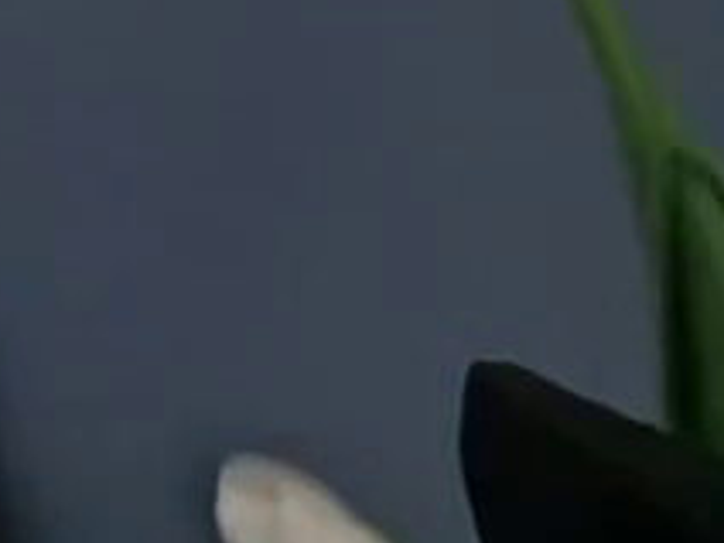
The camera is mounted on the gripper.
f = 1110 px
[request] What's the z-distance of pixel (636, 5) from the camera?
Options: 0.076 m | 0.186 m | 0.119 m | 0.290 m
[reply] 0.290 m
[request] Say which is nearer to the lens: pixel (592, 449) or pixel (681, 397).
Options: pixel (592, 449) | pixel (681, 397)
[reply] pixel (592, 449)
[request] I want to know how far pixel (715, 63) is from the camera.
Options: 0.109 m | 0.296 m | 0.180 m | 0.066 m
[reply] 0.296 m
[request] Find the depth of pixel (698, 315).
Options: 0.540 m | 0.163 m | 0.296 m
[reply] 0.296 m
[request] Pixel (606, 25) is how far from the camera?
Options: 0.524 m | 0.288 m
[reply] 0.288 m
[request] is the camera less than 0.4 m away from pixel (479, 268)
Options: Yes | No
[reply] Yes
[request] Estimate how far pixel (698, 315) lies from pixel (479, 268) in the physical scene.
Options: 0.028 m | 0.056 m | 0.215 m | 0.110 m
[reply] 0.056 m
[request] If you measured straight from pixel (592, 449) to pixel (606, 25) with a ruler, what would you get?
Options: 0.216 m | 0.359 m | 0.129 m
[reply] 0.216 m
